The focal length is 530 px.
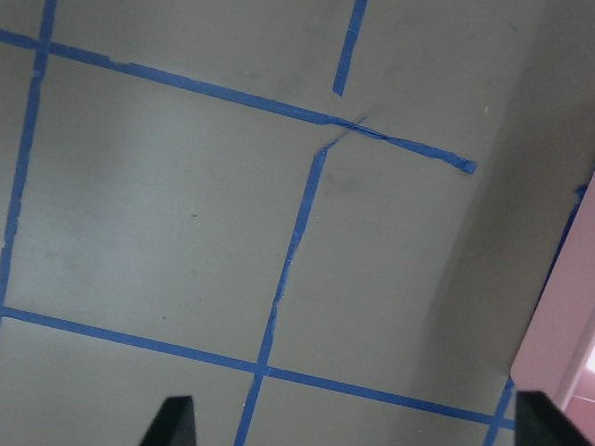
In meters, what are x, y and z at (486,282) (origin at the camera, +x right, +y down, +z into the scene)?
(0.173, 0.054, 0.481)

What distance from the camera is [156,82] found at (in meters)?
0.44

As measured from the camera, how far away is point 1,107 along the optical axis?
1.475 ft

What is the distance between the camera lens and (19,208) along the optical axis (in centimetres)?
46.8

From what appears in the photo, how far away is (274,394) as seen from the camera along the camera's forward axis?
0.50 m

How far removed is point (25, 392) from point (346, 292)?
31.4 centimetres

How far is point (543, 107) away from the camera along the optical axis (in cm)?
44.9

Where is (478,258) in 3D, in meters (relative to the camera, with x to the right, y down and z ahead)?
(0.165, 0.032, 0.476)

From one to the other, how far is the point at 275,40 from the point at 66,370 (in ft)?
1.17

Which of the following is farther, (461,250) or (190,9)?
(461,250)

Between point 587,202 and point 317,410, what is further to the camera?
point 317,410

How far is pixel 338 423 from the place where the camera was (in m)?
0.51

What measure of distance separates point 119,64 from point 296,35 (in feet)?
0.49

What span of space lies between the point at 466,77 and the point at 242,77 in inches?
7.46

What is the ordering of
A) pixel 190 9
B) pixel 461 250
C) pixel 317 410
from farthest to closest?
pixel 317 410
pixel 461 250
pixel 190 9

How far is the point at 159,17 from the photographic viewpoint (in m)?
0.43

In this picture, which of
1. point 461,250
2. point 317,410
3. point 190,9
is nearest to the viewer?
point 190,9

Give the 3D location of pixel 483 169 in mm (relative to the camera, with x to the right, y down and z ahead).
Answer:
(163, -47, 460)

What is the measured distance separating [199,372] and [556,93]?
1.331 feet

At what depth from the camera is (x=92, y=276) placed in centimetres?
48.0

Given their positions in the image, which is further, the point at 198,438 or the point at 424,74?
the point at 198,438

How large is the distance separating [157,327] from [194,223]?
105 millimetres

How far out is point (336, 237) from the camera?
47.2cm
